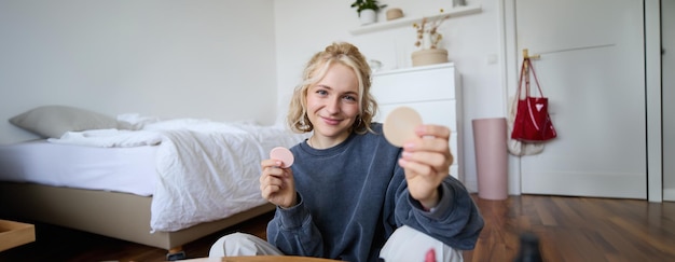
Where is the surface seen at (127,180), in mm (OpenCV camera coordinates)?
(-832, 197, 1324)

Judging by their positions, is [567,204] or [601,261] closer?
[601,261]

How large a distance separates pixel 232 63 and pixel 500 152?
2.42 metres

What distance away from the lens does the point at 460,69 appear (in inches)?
108

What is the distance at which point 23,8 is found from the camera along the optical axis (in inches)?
69.9

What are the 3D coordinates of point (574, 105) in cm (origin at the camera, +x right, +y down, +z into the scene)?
(172, -19, 242)

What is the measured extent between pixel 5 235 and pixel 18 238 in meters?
0.05

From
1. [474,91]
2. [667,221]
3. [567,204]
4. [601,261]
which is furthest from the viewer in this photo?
[474,91]

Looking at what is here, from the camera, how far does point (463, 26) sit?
2.72m

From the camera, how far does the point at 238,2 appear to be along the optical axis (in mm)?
3262

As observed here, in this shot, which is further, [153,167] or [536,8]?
[536,8]

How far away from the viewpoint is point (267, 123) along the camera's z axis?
12.0 feet

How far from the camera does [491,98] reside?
8.66 feet

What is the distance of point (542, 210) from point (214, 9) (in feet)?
9.83

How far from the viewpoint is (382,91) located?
8.46 ft

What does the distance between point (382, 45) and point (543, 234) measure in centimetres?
203

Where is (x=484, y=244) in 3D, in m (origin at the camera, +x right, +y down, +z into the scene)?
(0.66, 0.50, 1.49)

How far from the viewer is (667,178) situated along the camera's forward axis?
7.33ft

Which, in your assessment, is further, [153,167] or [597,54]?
[597,54]

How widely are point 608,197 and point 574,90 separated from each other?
2.61ft

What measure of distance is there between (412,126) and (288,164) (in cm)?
26

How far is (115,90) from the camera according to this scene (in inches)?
85.7

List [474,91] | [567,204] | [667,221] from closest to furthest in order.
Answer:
[667,221] → [567,204] → [474,91]
